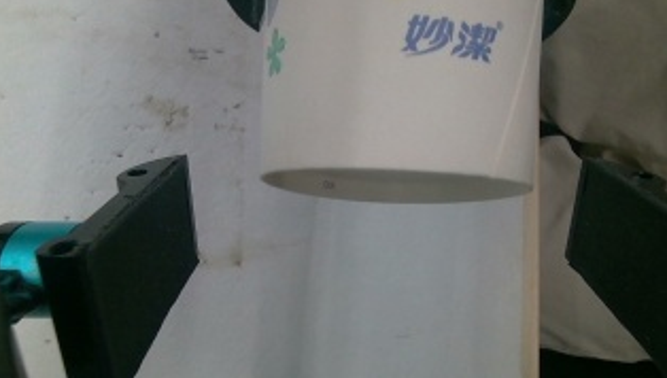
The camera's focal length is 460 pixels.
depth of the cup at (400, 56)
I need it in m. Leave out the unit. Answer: 0.072
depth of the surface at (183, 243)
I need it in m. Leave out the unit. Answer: 0.101
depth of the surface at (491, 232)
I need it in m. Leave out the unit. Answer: 0.229
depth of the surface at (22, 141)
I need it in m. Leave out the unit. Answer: 0.207
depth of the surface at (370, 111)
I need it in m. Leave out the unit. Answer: 0.073
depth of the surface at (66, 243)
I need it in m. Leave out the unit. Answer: 0.069
